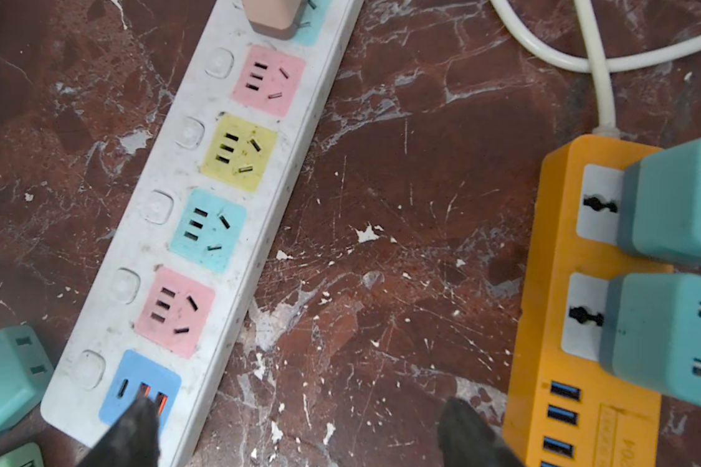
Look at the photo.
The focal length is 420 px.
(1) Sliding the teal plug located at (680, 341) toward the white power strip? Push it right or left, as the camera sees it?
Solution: left
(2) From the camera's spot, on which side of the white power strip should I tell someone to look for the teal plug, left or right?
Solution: right
